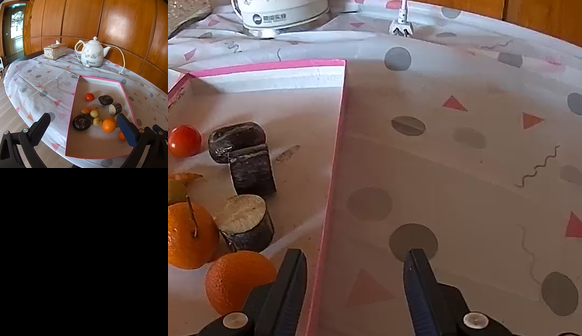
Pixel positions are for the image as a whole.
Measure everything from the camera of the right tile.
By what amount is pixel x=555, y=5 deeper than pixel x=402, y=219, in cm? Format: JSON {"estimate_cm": 17.9}
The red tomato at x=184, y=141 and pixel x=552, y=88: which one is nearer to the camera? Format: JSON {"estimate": "red tomato at x=184, y=141"}
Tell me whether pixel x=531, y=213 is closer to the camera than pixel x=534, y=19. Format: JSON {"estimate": true}
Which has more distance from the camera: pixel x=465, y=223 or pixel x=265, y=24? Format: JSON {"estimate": "pixel x=265, y=24"}
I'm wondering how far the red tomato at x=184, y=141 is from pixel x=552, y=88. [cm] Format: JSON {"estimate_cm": 38.5}
